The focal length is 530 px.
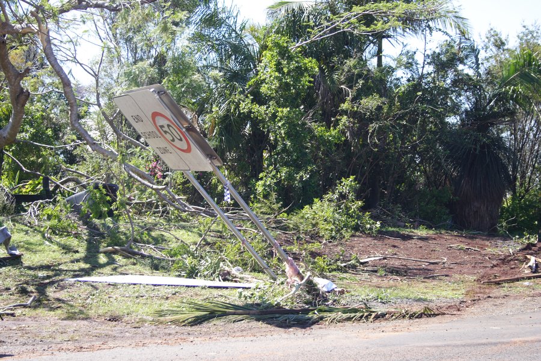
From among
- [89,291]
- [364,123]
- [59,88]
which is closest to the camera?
[89,291]

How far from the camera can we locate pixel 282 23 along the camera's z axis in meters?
15.5

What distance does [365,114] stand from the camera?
14.5 metres

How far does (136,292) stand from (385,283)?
3780mm

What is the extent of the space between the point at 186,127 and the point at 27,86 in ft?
30.6

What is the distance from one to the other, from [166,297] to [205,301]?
559 millimetres

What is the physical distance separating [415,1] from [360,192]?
18.8 ft

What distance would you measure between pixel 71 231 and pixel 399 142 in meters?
9.17

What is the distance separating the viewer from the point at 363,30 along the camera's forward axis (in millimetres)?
14906

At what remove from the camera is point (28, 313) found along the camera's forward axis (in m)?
5.68

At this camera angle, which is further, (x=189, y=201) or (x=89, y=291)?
(x=189, y=201)

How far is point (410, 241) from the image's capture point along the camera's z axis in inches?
476

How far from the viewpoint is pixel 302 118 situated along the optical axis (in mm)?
14211

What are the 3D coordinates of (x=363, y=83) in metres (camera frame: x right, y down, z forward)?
(2.60, -2.68, 14.60)

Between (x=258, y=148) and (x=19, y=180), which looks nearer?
(x=19, y=180)

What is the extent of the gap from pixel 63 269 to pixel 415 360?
18.1ft

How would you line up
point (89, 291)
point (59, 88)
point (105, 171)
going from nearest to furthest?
point (89, 291), point (105, 171), point (59, 88)

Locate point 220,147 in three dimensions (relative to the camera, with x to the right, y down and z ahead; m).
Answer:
(-1.37, -0.92, 14.55)

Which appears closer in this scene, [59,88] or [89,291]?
[89,291]

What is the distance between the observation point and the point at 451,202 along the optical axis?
1580 cm

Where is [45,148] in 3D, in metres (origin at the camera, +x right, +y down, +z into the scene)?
(-5.18, -0.74, 12.10)

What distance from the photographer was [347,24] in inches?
578

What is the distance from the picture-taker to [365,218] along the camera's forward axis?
1245 centimetres
